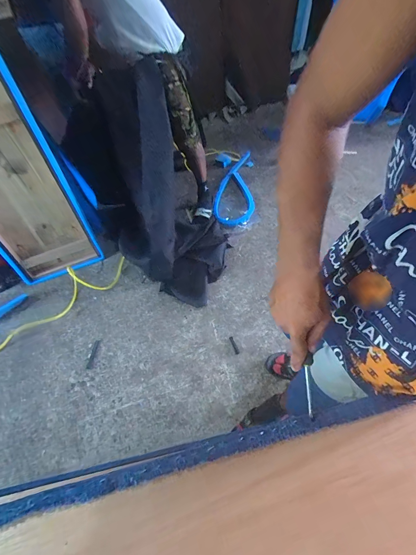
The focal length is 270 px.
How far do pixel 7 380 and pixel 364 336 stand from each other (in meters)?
1.414

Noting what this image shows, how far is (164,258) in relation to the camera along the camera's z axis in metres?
1.464

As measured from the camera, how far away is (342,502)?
37.8 centimetres

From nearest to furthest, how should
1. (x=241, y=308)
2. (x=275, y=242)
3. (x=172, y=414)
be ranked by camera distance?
(x=172, y=414) < (x=241, y=308) < (x=275, y=242)

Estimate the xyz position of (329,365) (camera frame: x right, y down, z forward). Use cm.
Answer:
(24.1, 17.5, 54.5)

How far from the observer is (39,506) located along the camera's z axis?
0.384m

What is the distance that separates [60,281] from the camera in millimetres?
1500

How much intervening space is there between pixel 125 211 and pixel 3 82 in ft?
3.036

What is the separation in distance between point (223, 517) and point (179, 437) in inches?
27.71

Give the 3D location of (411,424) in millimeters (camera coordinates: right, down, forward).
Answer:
(316, 228, 425)

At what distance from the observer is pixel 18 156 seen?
4.021 feet

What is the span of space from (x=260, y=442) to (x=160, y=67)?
148.7 cm

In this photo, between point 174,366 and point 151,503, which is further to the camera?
point 174,366

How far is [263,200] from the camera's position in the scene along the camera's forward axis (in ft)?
5.998

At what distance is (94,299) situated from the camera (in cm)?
139.8

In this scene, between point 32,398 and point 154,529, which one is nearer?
point 154,529

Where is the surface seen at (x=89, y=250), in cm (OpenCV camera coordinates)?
(-67.0, -15.4, 155.5)

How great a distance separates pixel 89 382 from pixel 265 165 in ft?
5.814

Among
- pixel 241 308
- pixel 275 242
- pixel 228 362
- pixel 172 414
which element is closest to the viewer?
pixel 172 414

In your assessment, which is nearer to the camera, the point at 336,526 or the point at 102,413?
the point at 336,526

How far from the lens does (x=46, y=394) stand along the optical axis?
3.771 ft

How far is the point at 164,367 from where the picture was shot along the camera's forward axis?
3.859ft

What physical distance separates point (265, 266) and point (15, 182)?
4.033ft
